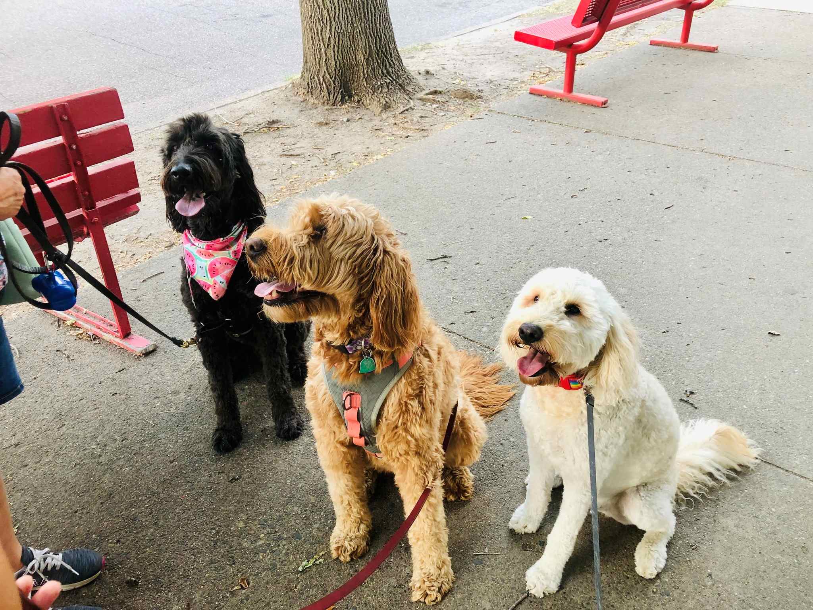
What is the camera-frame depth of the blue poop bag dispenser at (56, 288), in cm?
233.4
